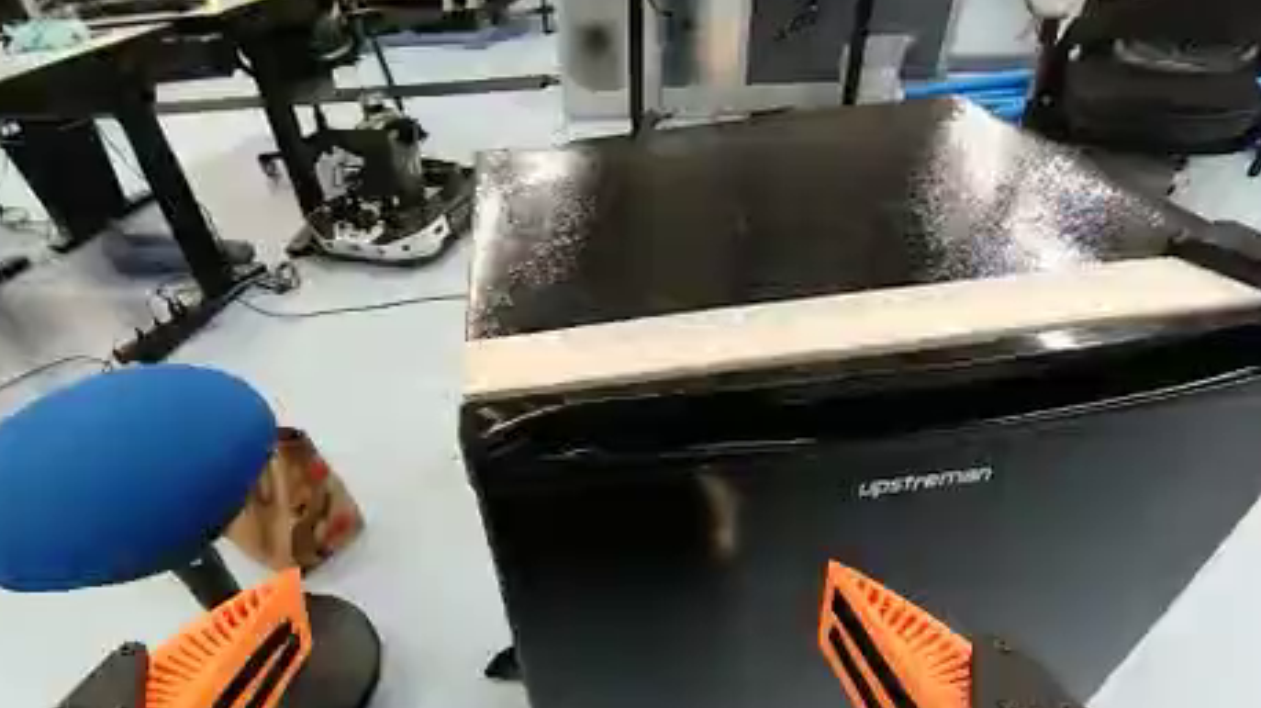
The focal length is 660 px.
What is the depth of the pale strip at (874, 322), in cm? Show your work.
Physical size ≈ 40.8 cm
Endpoints: (467, 372), (1232, 279)
Size in pixels = √((1232 - 467)² + (372 - 279)²) = 771 px
Depth = focal length × physical size / size in pixels = 660 × 40.8 / 771 = 34.9 cm
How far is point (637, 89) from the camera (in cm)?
280.3
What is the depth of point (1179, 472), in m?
0.35
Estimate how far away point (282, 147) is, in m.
2.25
